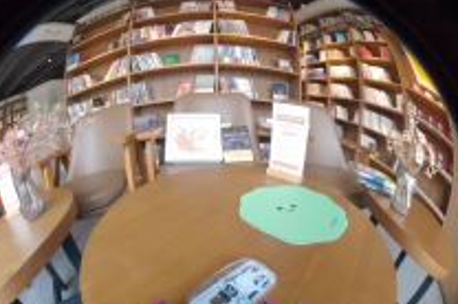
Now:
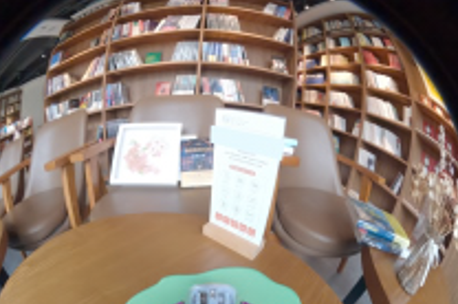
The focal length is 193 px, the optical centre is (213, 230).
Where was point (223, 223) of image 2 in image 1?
[278, 166]
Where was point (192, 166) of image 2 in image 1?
[232, 147]
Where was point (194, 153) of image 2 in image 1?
[232, 137]
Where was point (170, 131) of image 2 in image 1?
[211, 120]
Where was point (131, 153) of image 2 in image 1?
[179, 136]
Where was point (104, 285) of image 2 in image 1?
[219, 193]
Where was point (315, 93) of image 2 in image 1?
[318, 86]
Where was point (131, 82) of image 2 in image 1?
[152, 82]
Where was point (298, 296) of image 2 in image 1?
[328, 198]
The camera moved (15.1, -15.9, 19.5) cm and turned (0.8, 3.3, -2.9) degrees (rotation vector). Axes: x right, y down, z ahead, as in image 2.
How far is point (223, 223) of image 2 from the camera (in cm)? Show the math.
Same point in image 1: (278, 166)
Lens distortion: too large to triangulate
Depth by eye ≈ 33.8 cm
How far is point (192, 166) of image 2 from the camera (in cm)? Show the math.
Same point in image 1: (232, 147)
Lens distortion: too large to triangulate
Depth by eye ≈ 76.7 cm
